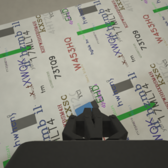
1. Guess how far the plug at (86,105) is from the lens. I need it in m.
approximately 0.214m
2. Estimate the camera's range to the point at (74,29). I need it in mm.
approximately 269mm
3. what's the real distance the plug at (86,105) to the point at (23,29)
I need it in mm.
approximately 273mm
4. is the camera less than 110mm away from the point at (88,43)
no
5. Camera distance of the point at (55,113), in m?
approximately 0.220m
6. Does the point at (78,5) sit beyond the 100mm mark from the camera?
yes
